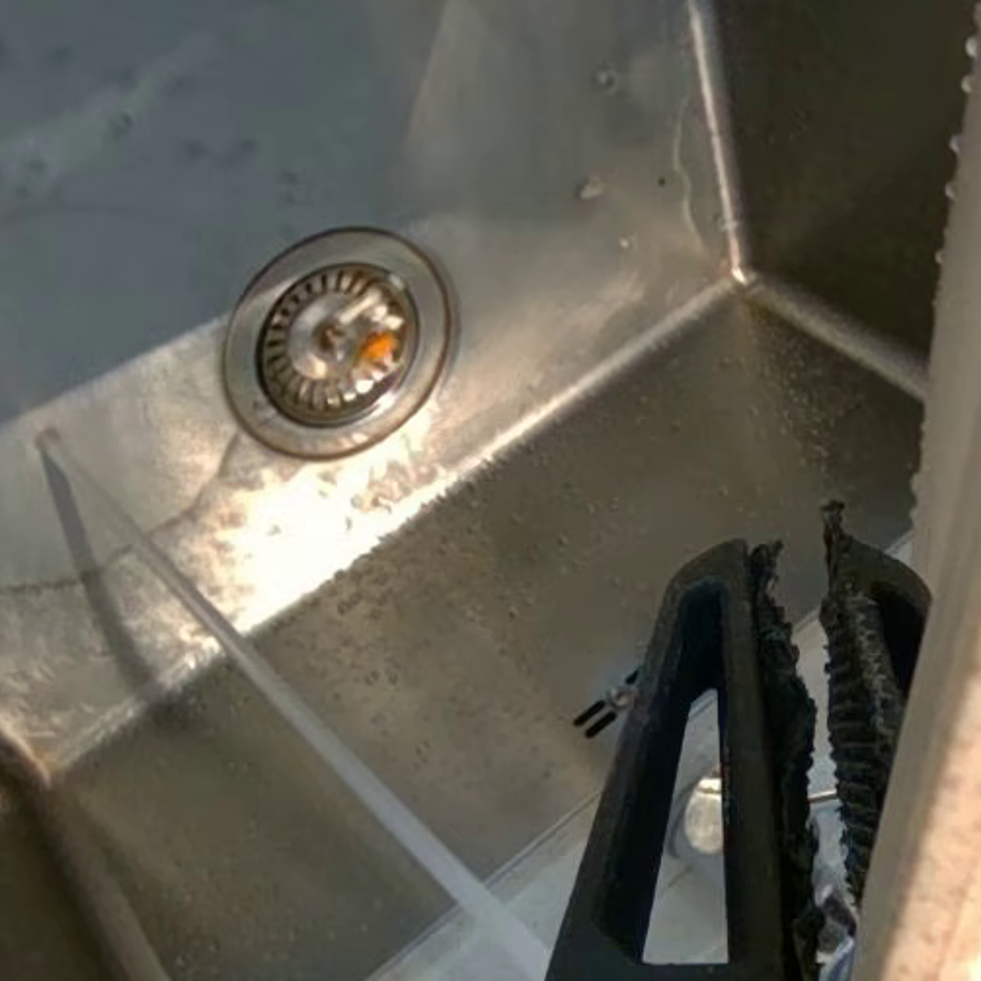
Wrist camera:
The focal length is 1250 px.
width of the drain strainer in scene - 5in.
